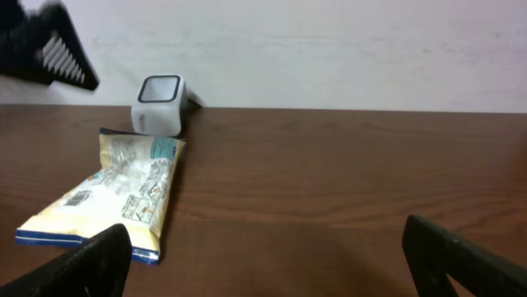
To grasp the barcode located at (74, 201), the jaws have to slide left.
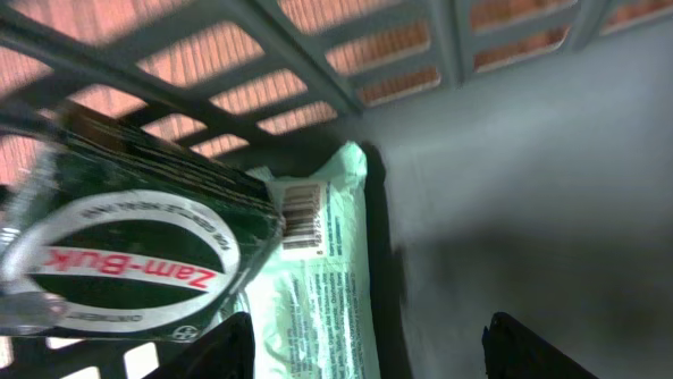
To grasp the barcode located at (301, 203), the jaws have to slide left.
